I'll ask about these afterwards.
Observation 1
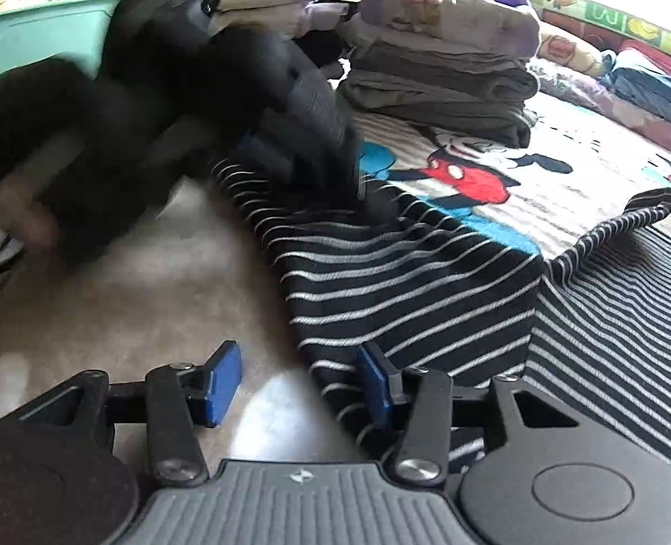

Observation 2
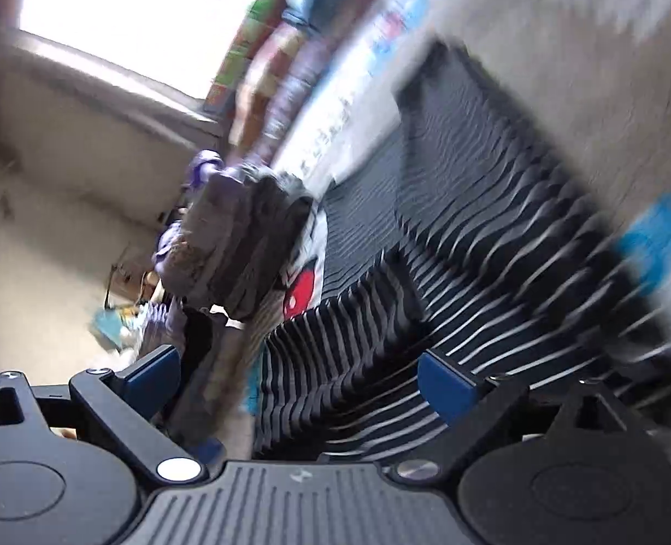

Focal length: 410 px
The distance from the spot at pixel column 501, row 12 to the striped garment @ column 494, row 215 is 0.246 meters.
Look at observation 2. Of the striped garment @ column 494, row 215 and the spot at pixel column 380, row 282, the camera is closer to the striped garment @ column 494, row 215.
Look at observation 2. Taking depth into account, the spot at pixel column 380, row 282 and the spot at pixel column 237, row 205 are 0.376 meters apart.
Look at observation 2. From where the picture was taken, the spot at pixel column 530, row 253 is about 0.161 meters away.
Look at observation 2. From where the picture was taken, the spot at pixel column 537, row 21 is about 0.243 meters away.
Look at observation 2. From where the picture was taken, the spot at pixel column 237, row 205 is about 0.600 meters away.
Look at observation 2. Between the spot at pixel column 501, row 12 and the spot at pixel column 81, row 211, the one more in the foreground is the spot at pixel column 501, row 12.
